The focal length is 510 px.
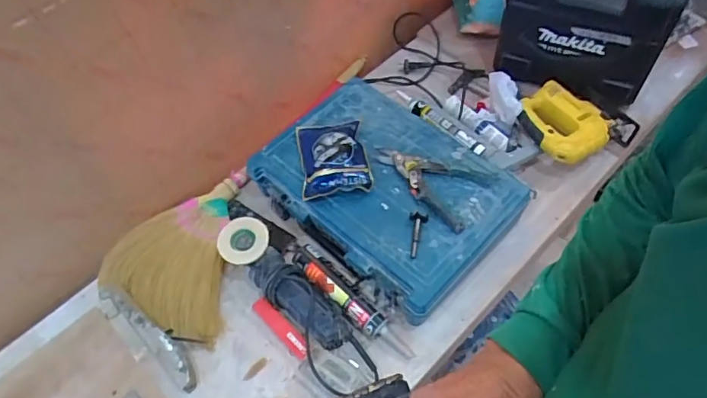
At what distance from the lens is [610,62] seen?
3.573 ft

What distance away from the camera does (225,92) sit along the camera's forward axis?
1.125m

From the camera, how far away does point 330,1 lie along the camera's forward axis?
1.248 m

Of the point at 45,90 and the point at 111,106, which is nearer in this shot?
the point at 45,90

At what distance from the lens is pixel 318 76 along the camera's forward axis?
4.371 feet

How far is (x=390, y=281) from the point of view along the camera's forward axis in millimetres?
909

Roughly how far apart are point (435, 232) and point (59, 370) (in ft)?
2.410

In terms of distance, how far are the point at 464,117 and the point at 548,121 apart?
19.2cm

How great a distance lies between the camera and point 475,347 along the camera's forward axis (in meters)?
1.282

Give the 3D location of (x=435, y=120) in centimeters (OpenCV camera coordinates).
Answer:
(18.6, -17.8, 115.6)

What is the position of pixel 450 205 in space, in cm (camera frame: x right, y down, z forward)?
(18.4, 1.2, 96.2)

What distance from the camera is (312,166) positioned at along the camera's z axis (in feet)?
3.357

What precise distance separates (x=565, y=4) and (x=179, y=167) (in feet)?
2.895

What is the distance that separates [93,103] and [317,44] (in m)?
0.538

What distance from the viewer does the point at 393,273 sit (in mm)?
899

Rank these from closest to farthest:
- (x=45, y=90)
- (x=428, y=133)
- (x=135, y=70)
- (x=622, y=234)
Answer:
(x=622, y=234) < (x=45, y=90) < (x=135, y=70) < (x=428, y=133)

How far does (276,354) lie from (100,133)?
524mm

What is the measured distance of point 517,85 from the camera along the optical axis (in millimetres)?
1171

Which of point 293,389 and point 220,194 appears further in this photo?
point 220,194

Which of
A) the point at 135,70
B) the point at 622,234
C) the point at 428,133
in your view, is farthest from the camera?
the point at 428,133

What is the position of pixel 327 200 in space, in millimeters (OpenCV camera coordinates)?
(-50, 4, 988)

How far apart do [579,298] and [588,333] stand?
3.5 cm

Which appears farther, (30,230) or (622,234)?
(30,230)
